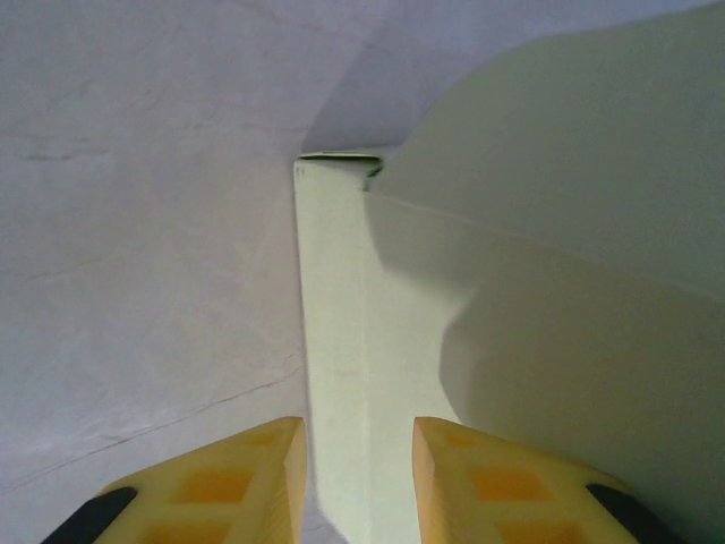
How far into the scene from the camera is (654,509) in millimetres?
60

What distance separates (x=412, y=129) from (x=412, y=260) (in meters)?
0.102

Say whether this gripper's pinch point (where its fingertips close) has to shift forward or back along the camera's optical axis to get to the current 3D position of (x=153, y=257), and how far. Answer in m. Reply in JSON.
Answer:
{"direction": "forward", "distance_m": 0.029}

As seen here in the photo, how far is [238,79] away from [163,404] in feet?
0.322

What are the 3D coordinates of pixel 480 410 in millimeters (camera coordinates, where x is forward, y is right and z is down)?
(83, 23, 26)

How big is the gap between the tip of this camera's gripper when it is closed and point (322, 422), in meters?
0.078

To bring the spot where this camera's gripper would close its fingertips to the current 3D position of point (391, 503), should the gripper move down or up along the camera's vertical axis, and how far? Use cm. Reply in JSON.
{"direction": "down", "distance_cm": 2.1}

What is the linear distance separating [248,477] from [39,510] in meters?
0.090

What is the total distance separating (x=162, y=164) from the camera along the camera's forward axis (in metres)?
0.117

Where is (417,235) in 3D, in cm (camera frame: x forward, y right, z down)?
(9.1, 1.3, -0.8)

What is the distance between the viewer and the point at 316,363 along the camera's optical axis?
16.0 centimetres

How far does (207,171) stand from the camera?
0.126 meters

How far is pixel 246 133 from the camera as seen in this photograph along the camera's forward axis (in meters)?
0.131

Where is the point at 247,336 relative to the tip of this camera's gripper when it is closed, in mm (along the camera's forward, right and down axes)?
(56, -37, -14)

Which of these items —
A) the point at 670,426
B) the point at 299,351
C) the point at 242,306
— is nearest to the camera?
the point at 670,426

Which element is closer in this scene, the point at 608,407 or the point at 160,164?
the point at 608,407

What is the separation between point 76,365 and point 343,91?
116mm

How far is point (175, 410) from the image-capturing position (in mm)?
138

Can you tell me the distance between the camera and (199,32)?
0.379 feet

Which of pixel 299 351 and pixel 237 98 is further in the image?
pixel 299 351

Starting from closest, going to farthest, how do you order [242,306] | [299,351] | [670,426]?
[670,426], [242,306], [299,351]

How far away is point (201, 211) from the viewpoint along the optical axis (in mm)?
128

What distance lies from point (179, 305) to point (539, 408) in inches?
3.99

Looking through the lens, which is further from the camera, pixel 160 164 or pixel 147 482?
pixel 160 164

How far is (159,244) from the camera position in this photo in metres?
0.122

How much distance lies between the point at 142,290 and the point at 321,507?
4.99 inches

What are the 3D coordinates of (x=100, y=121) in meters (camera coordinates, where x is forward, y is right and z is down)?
(0.105, -0.061, -0.036)
